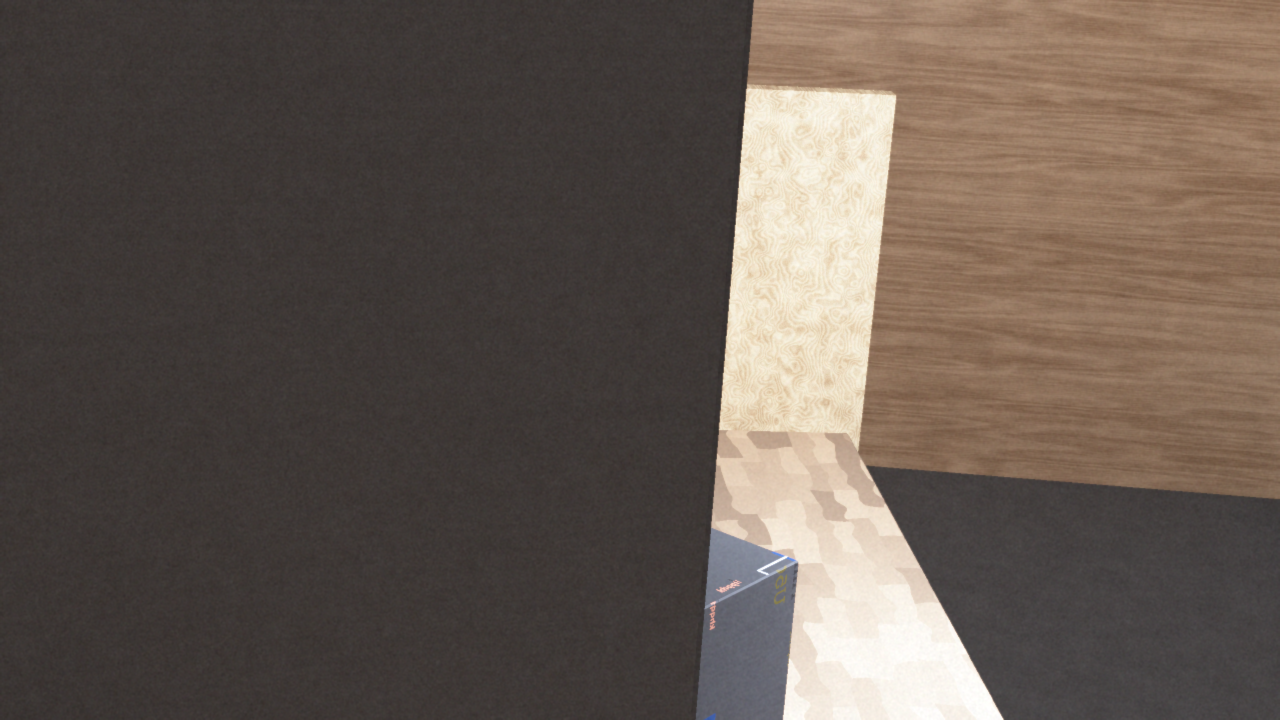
Q1. Find the real distance, not the image one, between pixel (74,684) and pixel (780,694). (in millimeters) Number only.
A1. 385

Q2. Estimate the distance from the camera to pixel (74,684). (in millimeters) Number only.
A2. 602

Q3. Estimate depth: pixel (795,688). (in millimeters) Number only.
A3. 1195

Q4. Determine whether pixel (812,551) or pixel (354,22) is closer to the camera.
A4. pixel (354,22)

Q5. does pixel (85,443) sit further than 200 mm away from the lens
A5. Yes

Q6. Judging by depth only, is pixel (41,199) nearer to the viewer than pixel (780,694)?
A6. Yes

